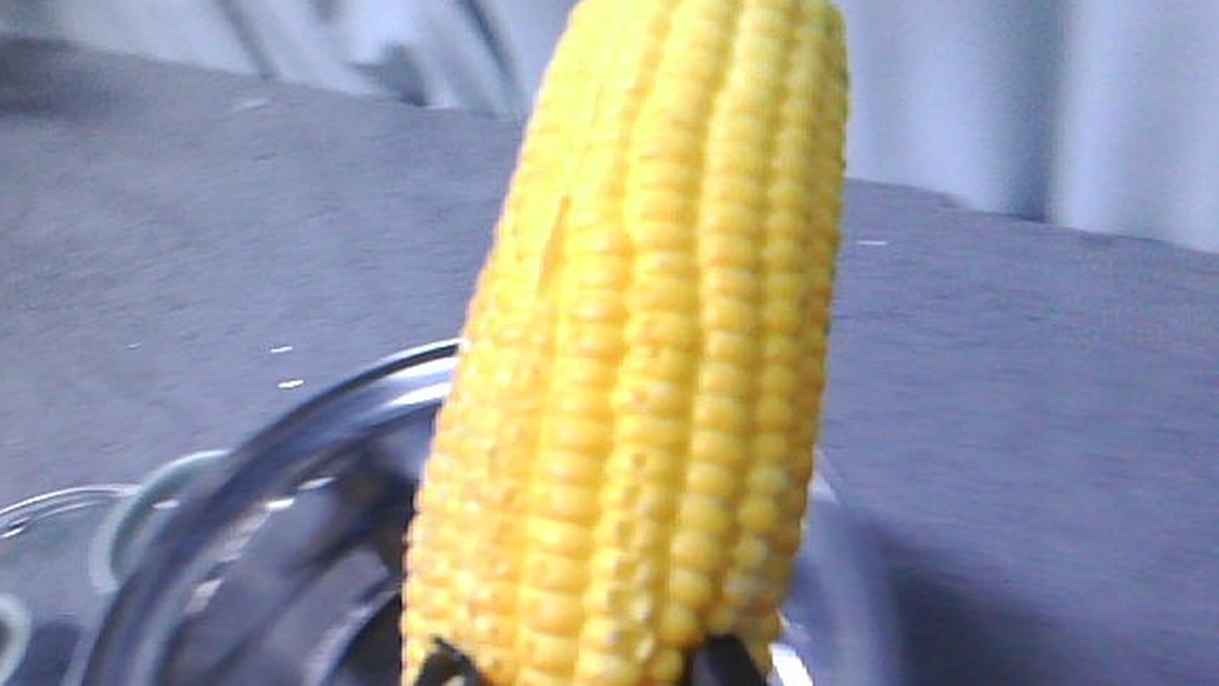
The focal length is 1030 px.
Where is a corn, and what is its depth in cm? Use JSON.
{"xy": [613, 495], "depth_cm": 9.8}
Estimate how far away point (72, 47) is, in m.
1.016
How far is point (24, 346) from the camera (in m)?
0.686
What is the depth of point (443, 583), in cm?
10.5
